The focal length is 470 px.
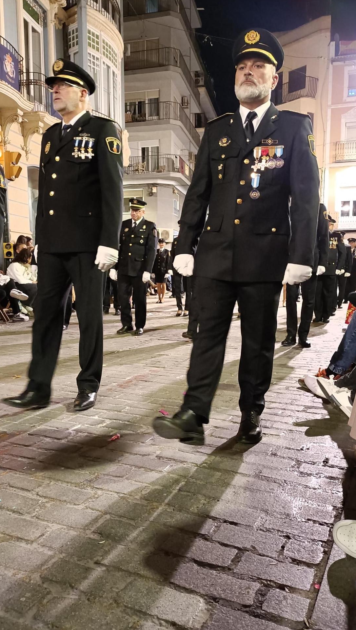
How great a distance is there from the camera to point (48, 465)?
2371mm

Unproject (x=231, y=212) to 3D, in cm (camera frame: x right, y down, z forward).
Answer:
(30, -56, 257)

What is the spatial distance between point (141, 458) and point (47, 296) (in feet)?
4.89

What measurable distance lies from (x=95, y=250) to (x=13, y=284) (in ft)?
23.0

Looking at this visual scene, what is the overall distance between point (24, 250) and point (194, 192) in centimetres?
800

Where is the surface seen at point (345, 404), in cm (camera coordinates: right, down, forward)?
(115, 62, 320)

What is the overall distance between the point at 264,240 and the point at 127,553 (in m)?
1.69

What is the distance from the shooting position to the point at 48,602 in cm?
139

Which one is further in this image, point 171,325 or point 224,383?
point 171,325

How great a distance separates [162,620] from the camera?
133 centimetres

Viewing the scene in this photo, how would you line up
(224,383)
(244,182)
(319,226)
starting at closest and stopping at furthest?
1. (244,182)
2. (224,383)
3. (319,226)

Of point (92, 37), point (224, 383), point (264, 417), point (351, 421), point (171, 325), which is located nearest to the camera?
point (351, 421)

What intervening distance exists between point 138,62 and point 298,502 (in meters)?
31.7

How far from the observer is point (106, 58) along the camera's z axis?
1888 cm

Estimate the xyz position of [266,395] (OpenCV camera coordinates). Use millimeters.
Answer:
(727, 669, 3846)

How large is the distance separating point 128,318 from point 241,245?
527cm

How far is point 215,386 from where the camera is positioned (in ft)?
8.48

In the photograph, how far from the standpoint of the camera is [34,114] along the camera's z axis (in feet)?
43.7

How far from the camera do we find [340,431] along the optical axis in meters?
3.00

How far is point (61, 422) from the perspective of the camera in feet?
10.0

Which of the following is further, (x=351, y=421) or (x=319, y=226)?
(x=319, y=226)

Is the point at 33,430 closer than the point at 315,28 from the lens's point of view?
Yes

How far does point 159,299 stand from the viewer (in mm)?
16019
